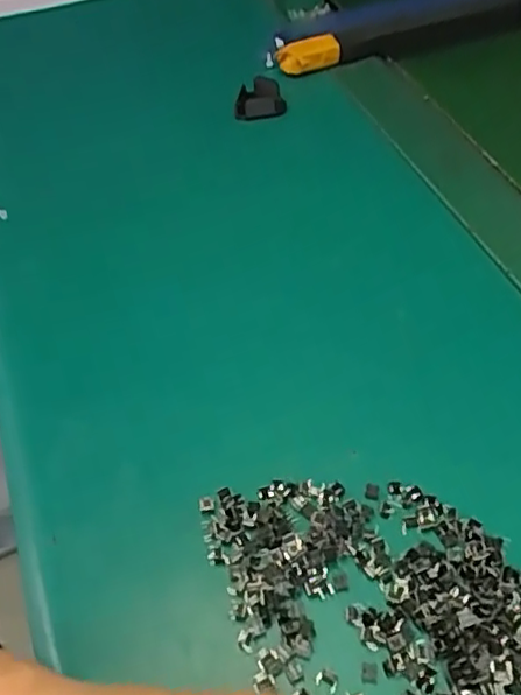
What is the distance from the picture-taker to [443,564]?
0.303 m

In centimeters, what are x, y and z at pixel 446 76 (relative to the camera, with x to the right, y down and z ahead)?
(17.5, -25.5, 63.8)

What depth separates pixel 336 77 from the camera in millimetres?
566

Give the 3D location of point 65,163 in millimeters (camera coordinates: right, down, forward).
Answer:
(-271, -256, 963)

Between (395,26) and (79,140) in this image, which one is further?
(79,140)

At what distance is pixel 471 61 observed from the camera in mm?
639

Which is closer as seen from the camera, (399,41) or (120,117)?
(399,41)

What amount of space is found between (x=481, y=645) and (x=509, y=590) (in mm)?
28

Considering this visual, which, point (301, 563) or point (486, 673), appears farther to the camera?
point (301, 563)

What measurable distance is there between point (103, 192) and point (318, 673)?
88.0 centimetres

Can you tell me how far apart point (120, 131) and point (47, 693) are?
2.653ft

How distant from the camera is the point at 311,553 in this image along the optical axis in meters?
0.304

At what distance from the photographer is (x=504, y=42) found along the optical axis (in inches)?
25.13

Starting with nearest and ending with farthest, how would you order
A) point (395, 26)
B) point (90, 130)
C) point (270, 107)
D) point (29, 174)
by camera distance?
point (270, 107)
point (395, 26)
point (90, 130)
point (29, 174)

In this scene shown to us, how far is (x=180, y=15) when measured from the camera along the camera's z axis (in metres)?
0.779

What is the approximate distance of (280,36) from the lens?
0.586 meters

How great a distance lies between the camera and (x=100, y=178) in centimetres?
101.1

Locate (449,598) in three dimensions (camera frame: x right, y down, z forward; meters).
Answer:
(0.080, 0.106, 0.292)

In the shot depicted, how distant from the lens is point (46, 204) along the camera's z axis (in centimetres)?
107.8

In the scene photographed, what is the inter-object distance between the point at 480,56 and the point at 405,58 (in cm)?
8.5

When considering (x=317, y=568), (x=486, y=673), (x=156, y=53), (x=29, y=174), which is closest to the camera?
(x=486, y=673)

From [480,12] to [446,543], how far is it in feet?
1.694

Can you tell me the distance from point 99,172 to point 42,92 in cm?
20.8
